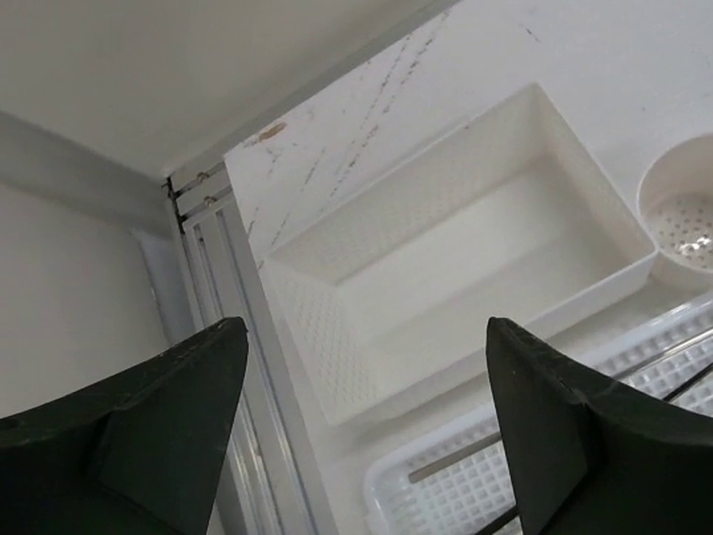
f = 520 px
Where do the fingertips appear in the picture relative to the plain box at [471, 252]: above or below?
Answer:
below
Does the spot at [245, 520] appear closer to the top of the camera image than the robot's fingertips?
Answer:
no
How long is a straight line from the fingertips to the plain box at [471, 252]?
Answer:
24.6 cm
